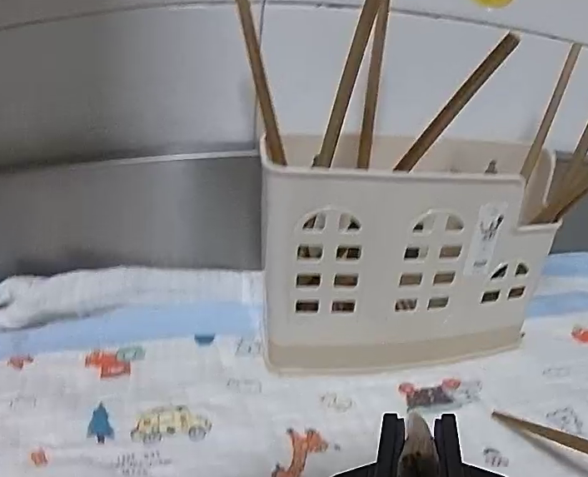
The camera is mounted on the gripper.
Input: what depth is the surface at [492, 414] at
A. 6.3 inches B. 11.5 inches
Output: B.
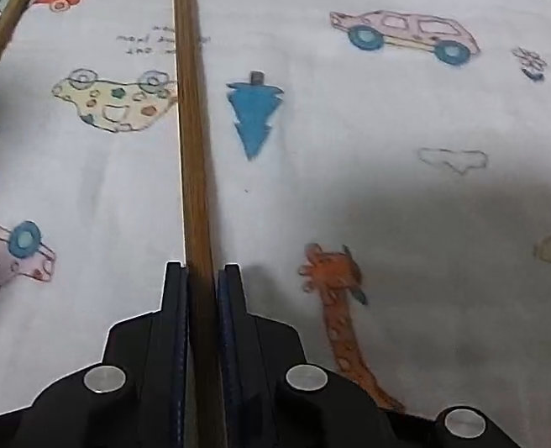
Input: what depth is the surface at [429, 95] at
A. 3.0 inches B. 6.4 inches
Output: B.
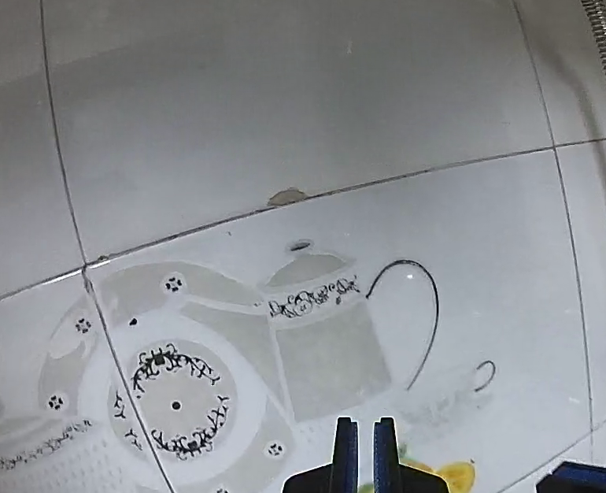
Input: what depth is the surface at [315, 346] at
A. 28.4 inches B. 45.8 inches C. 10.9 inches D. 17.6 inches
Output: C.
